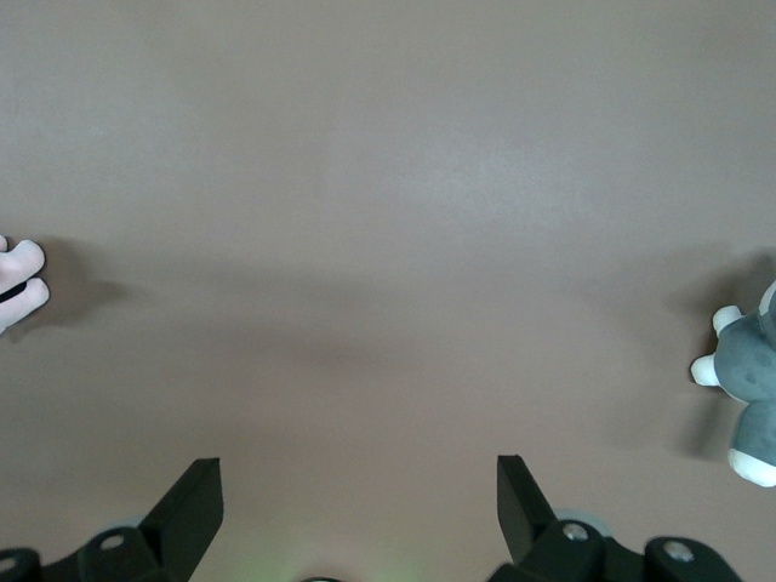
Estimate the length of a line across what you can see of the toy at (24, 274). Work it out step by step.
Physical size ~ 10.0 cm
Opposite edges: (24, 240), (24, 317)
Size in pixels = 317 - 240 = 77 px
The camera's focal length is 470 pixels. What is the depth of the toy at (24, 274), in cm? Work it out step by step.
Depth = focal length * physical size / size in pixels = 470 * 10.0 / 77 = 61.0 cm
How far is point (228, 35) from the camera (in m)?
0.583
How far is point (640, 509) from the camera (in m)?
0.663
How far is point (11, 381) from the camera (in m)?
0.661
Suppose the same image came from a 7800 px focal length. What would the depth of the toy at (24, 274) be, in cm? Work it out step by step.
Depth = focal length * physical size / size in pixels = 7800 * 10.0 / 77 = 1013.0 cm
